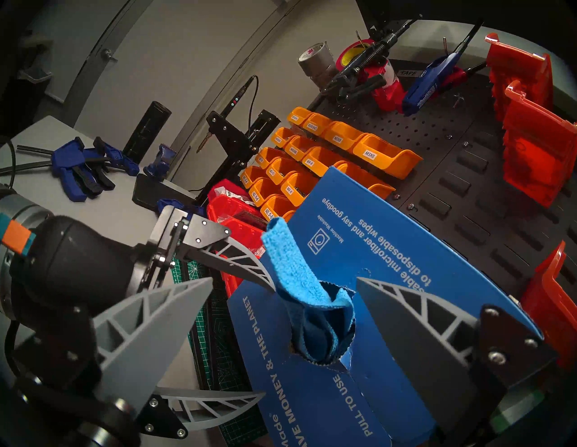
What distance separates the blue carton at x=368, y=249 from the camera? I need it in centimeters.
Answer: It's 13.9 cm away.
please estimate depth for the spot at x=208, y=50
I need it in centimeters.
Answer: Estimated at 166.5 cm.
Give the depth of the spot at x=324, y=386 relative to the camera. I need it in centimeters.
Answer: Depth: 12.7 cm.
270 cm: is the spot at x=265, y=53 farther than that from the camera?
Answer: no
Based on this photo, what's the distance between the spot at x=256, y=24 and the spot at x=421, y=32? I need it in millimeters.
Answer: Approximately 1642 mm.
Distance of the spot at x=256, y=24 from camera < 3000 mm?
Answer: yes
